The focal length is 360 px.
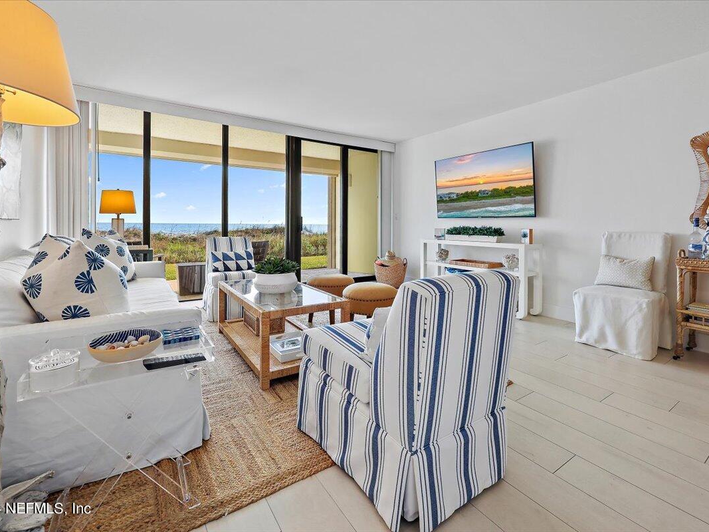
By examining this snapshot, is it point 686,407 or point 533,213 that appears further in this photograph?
point 533,213

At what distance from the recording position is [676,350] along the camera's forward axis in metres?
2.88

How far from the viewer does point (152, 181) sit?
181 inches

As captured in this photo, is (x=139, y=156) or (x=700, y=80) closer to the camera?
(x=700, y=80)

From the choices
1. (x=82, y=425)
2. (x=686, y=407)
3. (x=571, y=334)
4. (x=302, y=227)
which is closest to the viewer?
(x=82, y=425)

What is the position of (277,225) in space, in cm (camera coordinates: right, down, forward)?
(-117, -61, 547)

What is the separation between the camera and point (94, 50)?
2967 millimetres

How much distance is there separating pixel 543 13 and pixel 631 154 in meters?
1.79

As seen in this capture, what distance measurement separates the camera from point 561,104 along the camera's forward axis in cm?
395

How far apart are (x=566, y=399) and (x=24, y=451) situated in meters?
2.62

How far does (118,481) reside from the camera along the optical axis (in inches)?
56.5

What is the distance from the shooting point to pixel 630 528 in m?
1.24

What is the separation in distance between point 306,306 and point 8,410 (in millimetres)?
1456

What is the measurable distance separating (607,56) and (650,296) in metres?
2.02

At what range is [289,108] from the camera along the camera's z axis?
4.41 metres

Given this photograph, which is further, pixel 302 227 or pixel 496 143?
pixel 302 227

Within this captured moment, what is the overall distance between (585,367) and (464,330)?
2083 millimetres

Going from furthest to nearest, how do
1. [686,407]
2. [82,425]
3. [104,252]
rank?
[104,252], [686,407], [82,425]

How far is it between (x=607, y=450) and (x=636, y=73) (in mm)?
3441

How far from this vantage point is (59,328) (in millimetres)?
1438

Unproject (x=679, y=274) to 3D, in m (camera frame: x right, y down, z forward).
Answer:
(2.58, 0.07, 2.88)

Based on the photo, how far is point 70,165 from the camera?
3.96 meters

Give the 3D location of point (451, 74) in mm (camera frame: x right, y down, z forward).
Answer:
(910, -1798, 3401)
